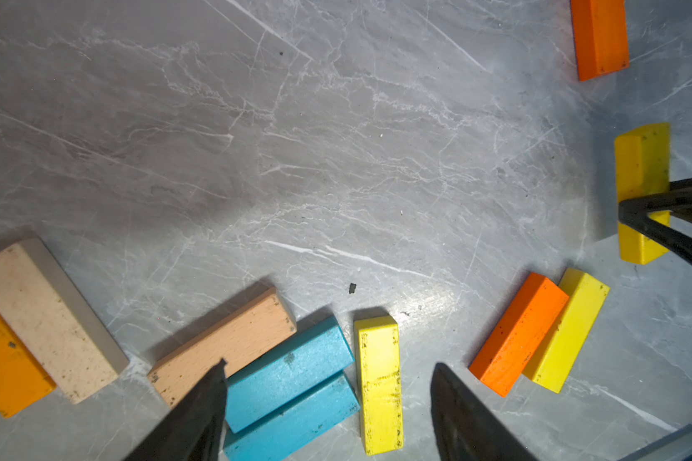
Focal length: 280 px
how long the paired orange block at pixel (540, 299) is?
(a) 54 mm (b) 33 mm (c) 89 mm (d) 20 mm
(c)
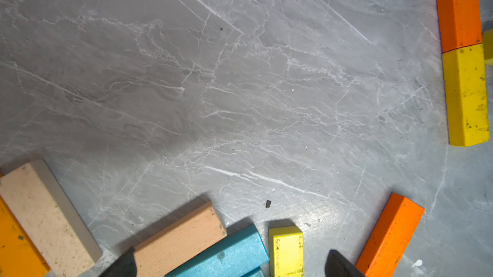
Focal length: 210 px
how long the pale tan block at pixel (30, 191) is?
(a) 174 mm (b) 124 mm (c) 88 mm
(c)
